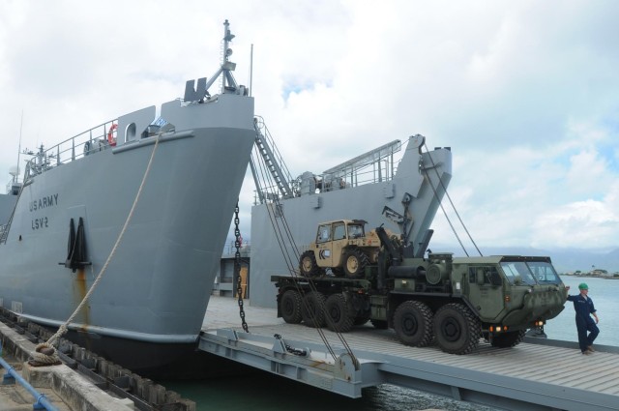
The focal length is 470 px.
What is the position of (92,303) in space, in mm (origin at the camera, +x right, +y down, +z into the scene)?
(-4049, 1821, 8773)

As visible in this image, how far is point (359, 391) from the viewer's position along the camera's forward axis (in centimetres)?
590

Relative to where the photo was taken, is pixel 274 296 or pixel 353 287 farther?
pixel 274 296

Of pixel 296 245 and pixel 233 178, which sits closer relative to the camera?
pixel 233 178

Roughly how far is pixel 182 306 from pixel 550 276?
6227 mm

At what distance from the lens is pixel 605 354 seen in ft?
23.7

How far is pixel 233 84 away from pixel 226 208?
12.1ft

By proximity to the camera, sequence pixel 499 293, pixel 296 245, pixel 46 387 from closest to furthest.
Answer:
pixel 46 387 → pixel 499 293 → pixel 296 245

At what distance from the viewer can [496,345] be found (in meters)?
8.05

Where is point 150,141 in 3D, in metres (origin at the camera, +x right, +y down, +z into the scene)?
(-2.74, -1.10, 8.12)

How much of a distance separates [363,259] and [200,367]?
3.91 metres

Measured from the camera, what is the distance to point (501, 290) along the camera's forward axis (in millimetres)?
7129

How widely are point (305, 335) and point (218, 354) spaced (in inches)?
69.7

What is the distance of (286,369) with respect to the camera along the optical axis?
274 inches

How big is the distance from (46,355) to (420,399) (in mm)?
6372

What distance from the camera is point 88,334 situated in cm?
893

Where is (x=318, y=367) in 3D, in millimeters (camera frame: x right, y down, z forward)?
(126, 2226, 6445)

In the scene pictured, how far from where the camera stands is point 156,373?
856cm

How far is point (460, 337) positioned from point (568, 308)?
3717 cm

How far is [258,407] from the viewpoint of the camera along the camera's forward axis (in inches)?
319

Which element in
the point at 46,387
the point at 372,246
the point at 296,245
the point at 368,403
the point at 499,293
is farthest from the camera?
the point at 296,245

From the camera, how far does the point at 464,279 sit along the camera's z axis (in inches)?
301

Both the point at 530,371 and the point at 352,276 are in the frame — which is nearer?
the point at 530,371
